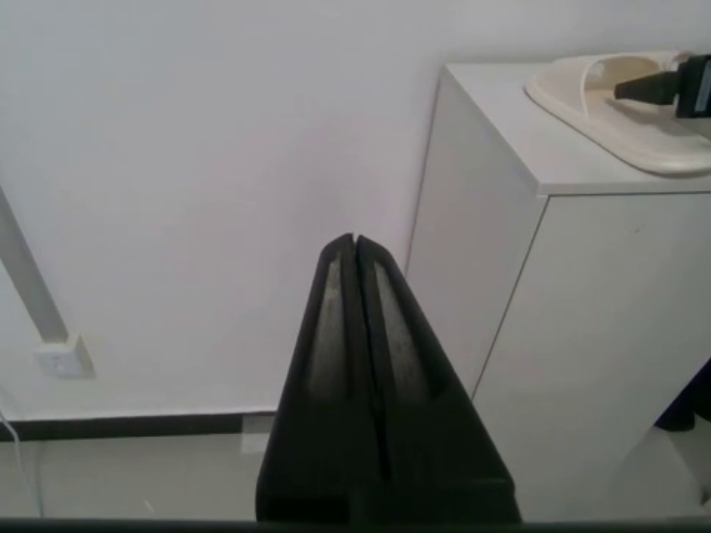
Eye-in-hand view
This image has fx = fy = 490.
what depth is pixel (224, 96) at
Options: 104.2 centimeters | 49.3 centimeters | 220.2 centimeters
-> 49.3 centimeters
Which is further into the scene, pixel (695, 39) or the cabinet seen at (613, 296)?
Options: pixel (695, 39) | the cabinet seen at (613, 296)
-> pixel (695, 39)
the depth at the cream slippers seen at (627, 110)?
Options: 101.9 centimeters | 37.4 centimeters | 61.7 centimeters | 22.7 centimeters
-> 37.4 centimeters
What distance separates pixel (88, 222) from the camera?
Options: 571.5 centimeters | 120.2 centimeters | 262.1 centimeters | 55.1 centimeters
-> 55.1 centimeters
At what distance from the camera does pixel (615, 490) appear?
Options: 75.7 centimeters | 147.9 centimeters
-> 75.7 centimeters
